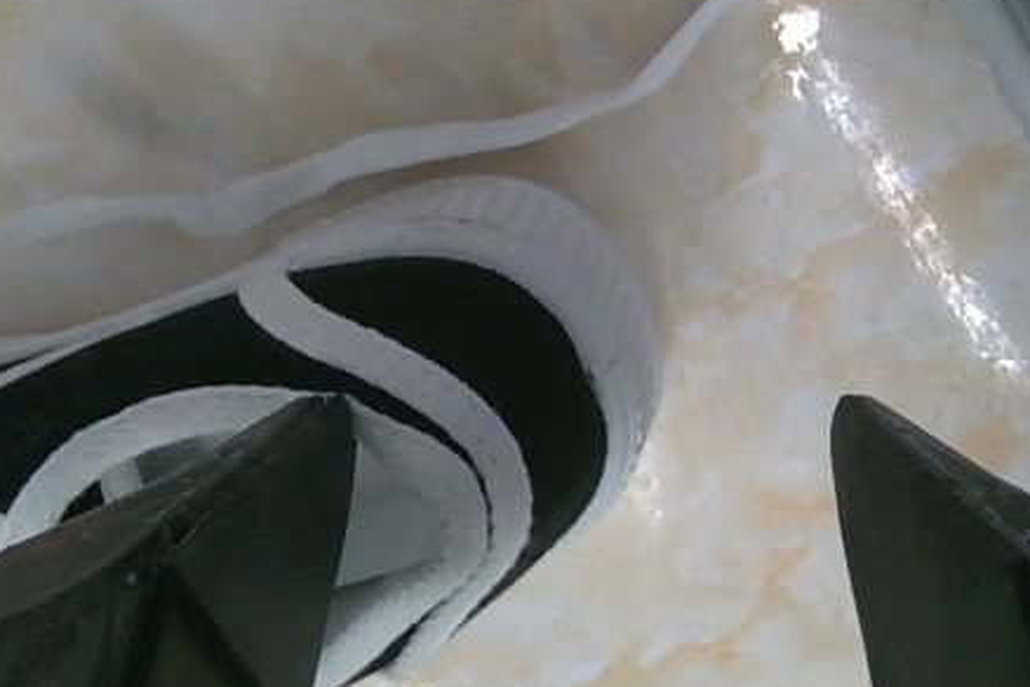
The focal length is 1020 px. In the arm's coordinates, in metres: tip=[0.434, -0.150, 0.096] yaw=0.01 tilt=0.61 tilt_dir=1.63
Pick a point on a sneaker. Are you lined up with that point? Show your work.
Sneaker: pixel (445, 307)
Spot straight below the gripper: (590, 357)
Offset right in the picture ≈ -0.023 m
Offset up in the picture ≈ 0.010 m
Picture right, in the arm's axes = (cos(yaw), sin(yaw)) = (cos(0.01), sin(0.01)) = (1.000, 0.010)
Picture up, in the arm's axes = (-sin(yaw), cos(yaw)) = (-0.010, 1.000)
Move = offset right × picture right + offset up × picture up = -0.023 × (1.000, 0.010) + 0.010 × (-0.010, 1.000) = (-0.023, 0.010) m
New position = tip + move = (0.434, -0.150) + (-0.023, 0.010) = (0.411, -0.140) m
Distance to move = √((-0.023)² + 0.010²) = 0.025 m
Lined up (within 0.02 m)? 0.025 ≥ 0.02, so no
